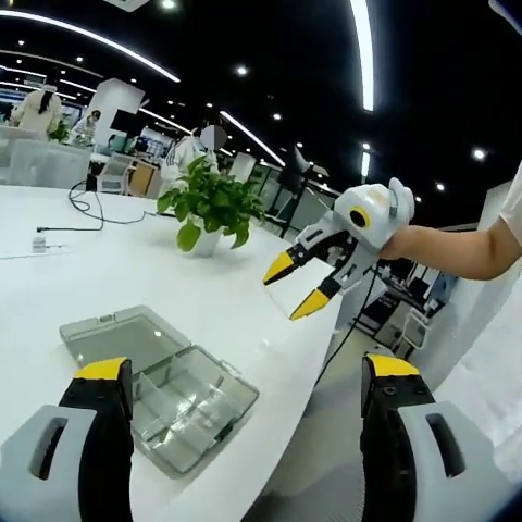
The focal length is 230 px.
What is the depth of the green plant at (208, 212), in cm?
71.6
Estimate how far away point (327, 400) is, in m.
0.320
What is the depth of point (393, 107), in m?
2.159
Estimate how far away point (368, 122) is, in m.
2.880
